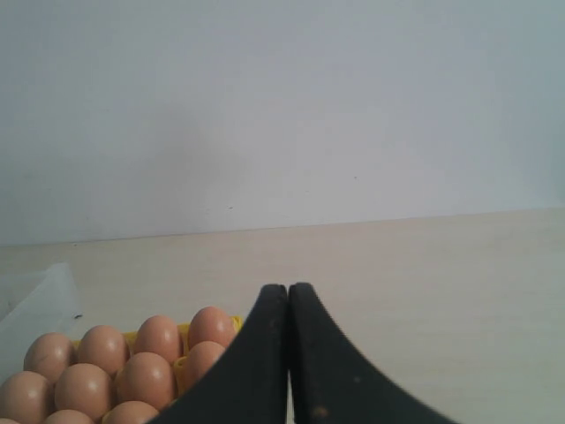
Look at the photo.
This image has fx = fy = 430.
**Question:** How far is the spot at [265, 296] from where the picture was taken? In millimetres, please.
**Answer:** Looks like 107 millimetres.

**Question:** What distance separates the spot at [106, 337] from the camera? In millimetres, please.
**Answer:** The depth is 374 millimetres.

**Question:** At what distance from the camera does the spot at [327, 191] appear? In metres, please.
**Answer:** 0.701 metres, roughly.

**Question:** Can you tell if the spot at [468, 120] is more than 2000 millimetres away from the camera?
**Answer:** nope

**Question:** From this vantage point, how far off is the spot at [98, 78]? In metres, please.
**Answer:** It's roughly 0.632 metres from the lens.

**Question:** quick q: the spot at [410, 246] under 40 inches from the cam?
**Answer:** yep

